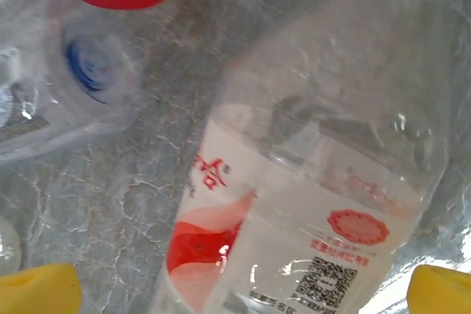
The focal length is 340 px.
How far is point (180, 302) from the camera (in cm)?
9.3
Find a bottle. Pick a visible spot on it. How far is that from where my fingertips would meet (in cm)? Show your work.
Where the fingertips would meet: at (243, 280), depth ≈ 9.3 cm
Bottle: at (48, 74), depth ≈ 11.2 cm
Ahead = object depth - fingertip depth = 11.2 - 9.3 = 1.9 cm
Right of the fingertips ≈ -6.4 cm
Down from the fingertips ≈ -6.0 cm
Total distance = √(ahead² + right² + down²) = √(1.9² + (-6.4)² + (-6.0)²) = 9.0 cm
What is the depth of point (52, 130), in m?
0.119
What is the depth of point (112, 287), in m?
0.184
